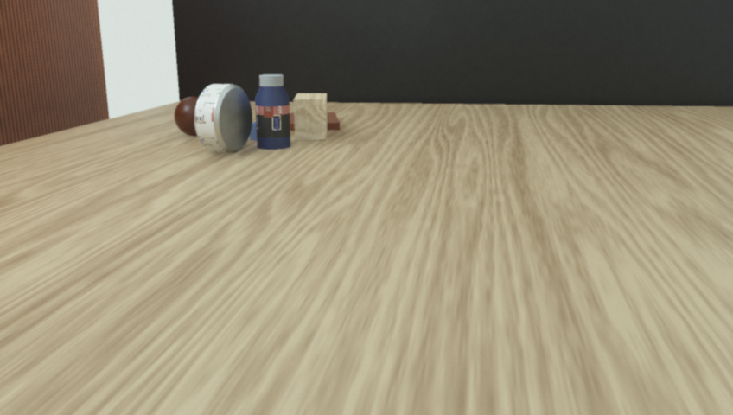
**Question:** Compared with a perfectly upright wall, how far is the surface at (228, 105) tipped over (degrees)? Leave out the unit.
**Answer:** 0

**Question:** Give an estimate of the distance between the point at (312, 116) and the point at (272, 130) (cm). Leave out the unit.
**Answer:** 9

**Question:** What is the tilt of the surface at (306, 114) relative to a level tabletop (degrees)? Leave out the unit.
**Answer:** 90

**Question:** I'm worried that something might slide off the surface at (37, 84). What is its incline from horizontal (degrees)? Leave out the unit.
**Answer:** 90

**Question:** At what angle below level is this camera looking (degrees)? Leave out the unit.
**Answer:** 15

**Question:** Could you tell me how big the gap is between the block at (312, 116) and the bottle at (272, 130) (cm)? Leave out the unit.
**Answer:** 3

